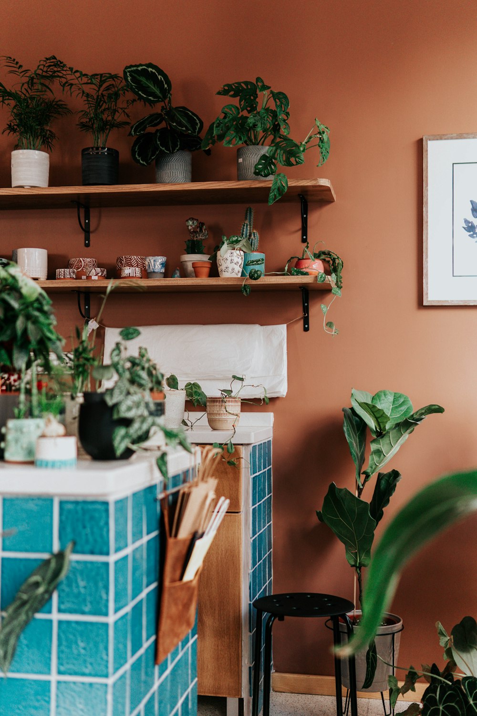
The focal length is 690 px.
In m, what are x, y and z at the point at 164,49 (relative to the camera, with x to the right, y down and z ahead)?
(-0.32, -1.31, 2.93)

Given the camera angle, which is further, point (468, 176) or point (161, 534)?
point (468, 176)

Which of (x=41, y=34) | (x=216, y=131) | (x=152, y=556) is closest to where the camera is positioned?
(x=152, y=556)

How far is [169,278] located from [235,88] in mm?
756

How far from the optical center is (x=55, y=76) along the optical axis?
283 cm

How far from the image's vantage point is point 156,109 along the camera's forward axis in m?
2.94

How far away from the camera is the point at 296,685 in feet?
8.95

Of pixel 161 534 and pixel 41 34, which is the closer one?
pixel 161 534

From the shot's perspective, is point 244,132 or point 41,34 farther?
point 41,34

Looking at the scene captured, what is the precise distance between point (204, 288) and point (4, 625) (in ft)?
6.09

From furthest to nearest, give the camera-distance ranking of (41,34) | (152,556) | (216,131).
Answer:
1. (41,34)
2. (216,131)
3. (152,556)

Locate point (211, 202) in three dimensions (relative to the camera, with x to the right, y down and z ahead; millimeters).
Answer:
(-115, -650, 2883)

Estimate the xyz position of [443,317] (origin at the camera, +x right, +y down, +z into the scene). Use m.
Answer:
(0.81, -0.16, 2.72)

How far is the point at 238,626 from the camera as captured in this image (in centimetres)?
231

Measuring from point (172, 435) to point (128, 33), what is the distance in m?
2.33

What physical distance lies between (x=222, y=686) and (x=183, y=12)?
8.67 ft

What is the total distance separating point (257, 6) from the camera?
2.86 metres

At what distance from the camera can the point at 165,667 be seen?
1369 millimetres

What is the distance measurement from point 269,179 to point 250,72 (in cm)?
54

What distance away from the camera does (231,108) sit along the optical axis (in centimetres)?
254

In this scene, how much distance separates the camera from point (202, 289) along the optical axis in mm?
2799

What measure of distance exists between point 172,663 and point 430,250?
1890mm

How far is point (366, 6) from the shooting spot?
2789mm
